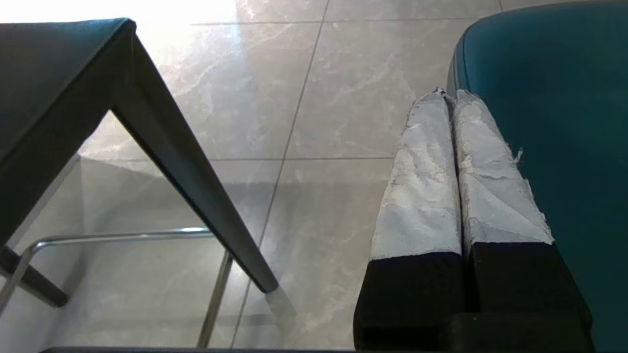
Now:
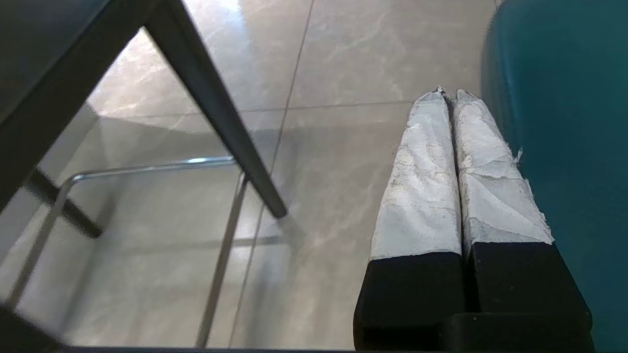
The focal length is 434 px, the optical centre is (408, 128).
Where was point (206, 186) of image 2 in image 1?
[190, 250]
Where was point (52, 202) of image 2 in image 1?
[9, 274]
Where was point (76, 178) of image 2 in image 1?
[39, 245]
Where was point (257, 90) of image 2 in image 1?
[254, 136]
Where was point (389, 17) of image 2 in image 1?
[399, 58]
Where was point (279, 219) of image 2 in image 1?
[267, 294]
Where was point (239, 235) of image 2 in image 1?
[223, 311]
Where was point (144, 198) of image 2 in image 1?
[120, 259]
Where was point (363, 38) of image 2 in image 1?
[370, 80]
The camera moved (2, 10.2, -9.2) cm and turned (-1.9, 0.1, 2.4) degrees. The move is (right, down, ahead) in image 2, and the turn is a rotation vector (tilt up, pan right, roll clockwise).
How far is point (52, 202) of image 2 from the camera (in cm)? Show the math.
In image 1: (9, 274)
Lens distortion: too large to triangulate
Depth: about 79.0 cm
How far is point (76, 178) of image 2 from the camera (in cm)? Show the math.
In image 1: (39, 245)
Lens distortion: small
Without the rotation = (39, 245) rotated by (1.9, -0.1, -2.4) degrees = (46, 245)
Shift in y = 245 - 178 = 67 px
Pixels from centre = 245 - 128 = 117 px
Depth = (focal length * move down - pixels from centre * move ahead) / shift = (434 * 10.2 - 117 * (-9.2)) / 67 = (4426.8 - (-1076.4)) / 67 = 5503.2 / 67 = 82.1 cm
